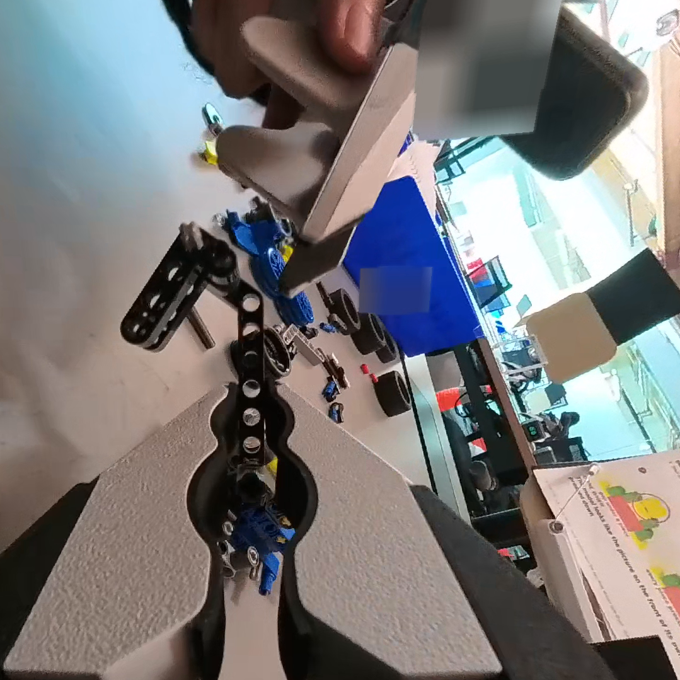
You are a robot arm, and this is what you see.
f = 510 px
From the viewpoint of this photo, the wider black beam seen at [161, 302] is 13.0 cm away.
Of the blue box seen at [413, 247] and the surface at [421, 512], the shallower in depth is the surface at [421, 512].
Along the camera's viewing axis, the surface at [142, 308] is 12.9 cm out.
